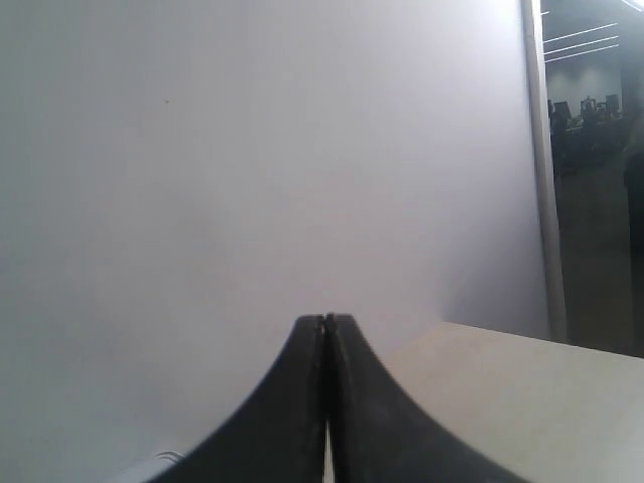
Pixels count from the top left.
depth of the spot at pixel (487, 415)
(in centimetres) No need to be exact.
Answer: Close to 74 cm.
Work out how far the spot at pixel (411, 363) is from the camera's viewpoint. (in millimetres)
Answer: 935 mm or so.
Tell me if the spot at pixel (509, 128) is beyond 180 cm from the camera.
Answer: no
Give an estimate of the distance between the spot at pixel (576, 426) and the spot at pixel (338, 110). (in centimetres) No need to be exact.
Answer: Looks like 59 cm.
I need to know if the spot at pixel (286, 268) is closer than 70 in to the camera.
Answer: yes
